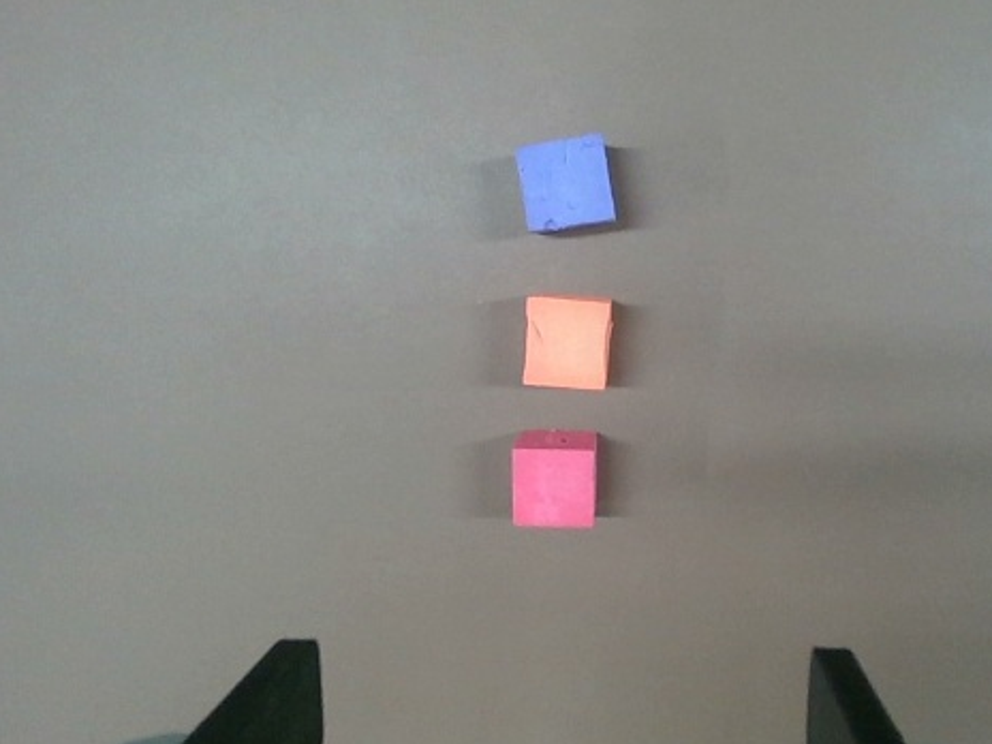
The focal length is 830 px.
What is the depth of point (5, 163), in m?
0.628
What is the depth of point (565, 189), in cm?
57.4
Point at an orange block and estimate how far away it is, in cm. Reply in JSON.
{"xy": [567, 343], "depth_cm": 59.7}
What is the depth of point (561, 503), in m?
0.612
